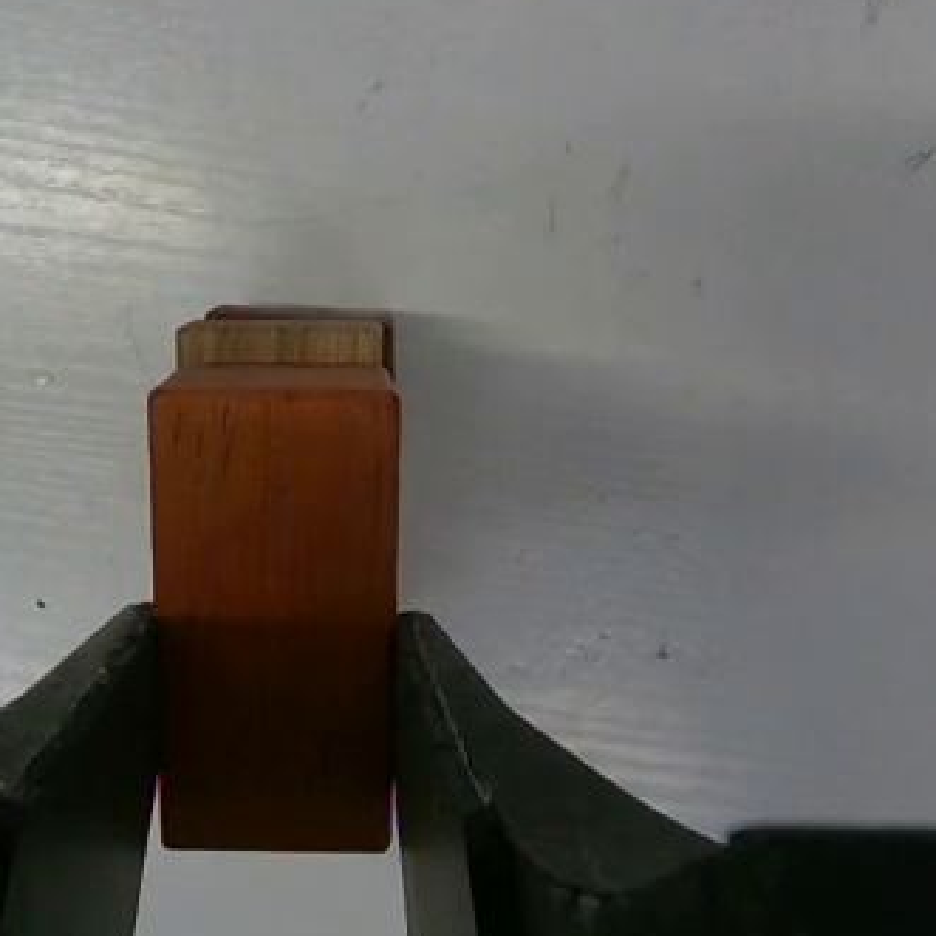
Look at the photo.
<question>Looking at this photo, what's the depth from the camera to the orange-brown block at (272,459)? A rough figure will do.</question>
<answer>Around 13 centimeters</answer>
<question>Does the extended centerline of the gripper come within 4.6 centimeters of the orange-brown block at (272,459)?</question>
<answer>Yes</answer>
